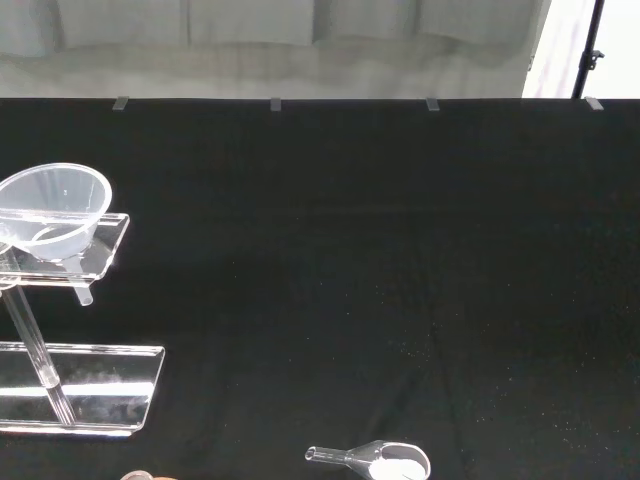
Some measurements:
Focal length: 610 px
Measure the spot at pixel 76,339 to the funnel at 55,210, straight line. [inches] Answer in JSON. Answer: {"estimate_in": 8.1}
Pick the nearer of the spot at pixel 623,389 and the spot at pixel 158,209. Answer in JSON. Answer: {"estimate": "spot at pixel 623,389"}
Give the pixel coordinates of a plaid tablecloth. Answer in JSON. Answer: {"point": null}
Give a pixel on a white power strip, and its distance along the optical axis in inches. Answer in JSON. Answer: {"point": null, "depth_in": null}
